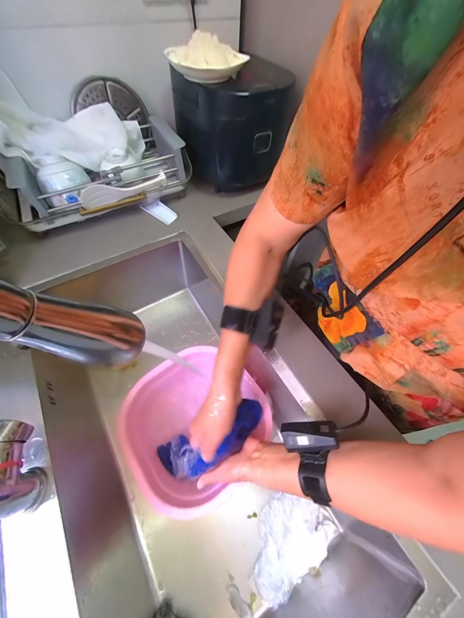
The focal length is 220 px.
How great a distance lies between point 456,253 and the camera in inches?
6.21

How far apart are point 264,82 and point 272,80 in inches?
0.87

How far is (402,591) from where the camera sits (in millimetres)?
283

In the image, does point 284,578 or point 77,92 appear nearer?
point 284,578

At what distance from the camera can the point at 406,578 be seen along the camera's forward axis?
0.295 m

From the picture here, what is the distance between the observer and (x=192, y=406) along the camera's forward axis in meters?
0.524

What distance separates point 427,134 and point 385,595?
529mm

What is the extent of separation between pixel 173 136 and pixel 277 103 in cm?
33.7

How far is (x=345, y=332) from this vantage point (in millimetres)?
338

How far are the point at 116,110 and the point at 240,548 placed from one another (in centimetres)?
110.6

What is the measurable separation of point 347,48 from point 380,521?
394 mm

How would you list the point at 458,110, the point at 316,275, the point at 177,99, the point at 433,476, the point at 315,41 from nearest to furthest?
1. the point at 458,110
2. the point at 433,476
3. the point at 316,275
4. the point at 177,99
5. the point at 315,41

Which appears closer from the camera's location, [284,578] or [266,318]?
[266,318]

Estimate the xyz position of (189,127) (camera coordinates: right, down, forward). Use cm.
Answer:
(-12.4, -53.2, 65.4)

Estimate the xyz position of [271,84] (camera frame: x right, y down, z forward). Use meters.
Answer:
(0.088, -0.507, 0.504)

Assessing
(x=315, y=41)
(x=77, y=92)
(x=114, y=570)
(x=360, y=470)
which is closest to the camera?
(x=360, y=470)

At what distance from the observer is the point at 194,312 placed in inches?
26.68

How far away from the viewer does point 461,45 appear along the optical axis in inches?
4.77

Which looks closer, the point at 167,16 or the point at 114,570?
the point at 114,570

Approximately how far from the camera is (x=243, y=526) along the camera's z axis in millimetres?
460

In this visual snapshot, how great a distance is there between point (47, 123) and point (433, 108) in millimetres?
801

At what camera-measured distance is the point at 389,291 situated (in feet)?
0.643

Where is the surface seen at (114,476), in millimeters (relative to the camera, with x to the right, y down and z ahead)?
(-336, 478, 638)
